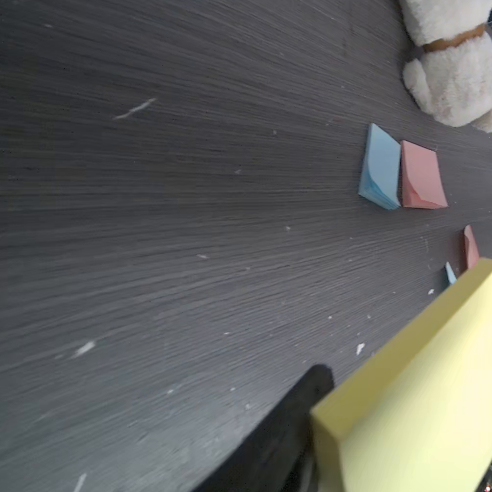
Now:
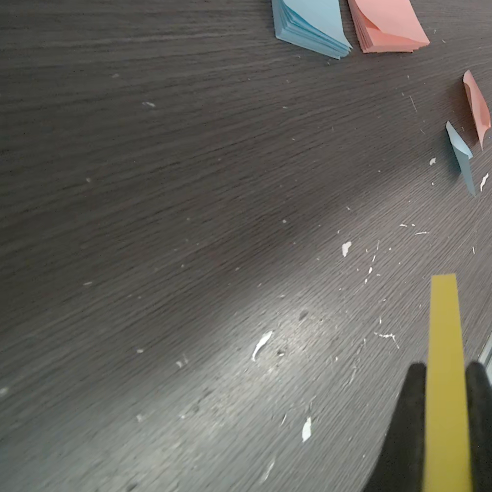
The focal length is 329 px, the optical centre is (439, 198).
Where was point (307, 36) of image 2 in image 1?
[374, 194]
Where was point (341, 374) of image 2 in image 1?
hidden
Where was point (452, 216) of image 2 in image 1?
hidden
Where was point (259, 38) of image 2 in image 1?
[349, 193]
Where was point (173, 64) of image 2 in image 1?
[304, 206]
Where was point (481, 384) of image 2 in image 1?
on the gripper
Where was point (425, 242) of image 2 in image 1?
hidden
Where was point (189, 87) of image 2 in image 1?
[308, 220]
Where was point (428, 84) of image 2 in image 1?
[439, 232]
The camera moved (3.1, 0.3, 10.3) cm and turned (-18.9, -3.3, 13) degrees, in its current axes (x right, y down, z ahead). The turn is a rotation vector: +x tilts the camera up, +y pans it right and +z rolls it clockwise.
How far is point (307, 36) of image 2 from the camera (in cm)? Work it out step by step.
Match in image 1: (374, 194)
Lens distortion: small, but non-square pixels can throw off triangulation
Depth ≈ 21.7 cm
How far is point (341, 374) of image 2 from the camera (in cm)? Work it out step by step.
Match in image 1: hidden, so can't triangulate
Depth ≈ 22.0 cm
